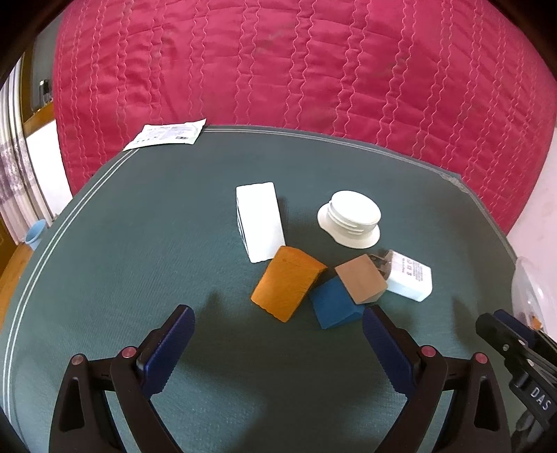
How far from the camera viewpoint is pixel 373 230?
0.195m

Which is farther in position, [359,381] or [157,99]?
[157,99]

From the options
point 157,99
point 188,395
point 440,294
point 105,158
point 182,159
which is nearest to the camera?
point 188,395

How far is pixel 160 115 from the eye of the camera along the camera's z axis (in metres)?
0.357

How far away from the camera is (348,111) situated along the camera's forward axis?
14.10 inches

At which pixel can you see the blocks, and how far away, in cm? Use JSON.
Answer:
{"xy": [334, 303], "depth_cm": 13.5}

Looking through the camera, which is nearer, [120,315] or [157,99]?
[120,315]

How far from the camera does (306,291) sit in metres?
0.133

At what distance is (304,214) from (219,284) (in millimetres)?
110

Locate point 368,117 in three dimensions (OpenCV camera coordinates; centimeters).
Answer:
(18.6, -26.3, 36.2)

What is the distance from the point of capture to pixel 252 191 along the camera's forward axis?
0.161 meters

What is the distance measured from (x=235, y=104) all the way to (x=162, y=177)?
0.236m

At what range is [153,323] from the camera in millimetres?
121

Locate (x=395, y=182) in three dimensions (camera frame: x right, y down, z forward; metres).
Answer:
(0.185, -0.098, 0.295)

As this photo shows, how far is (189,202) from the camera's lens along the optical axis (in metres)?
0.207

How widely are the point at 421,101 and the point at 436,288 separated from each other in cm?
40.9

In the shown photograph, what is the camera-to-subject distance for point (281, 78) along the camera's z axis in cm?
31.9

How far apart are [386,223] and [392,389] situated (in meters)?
0.174
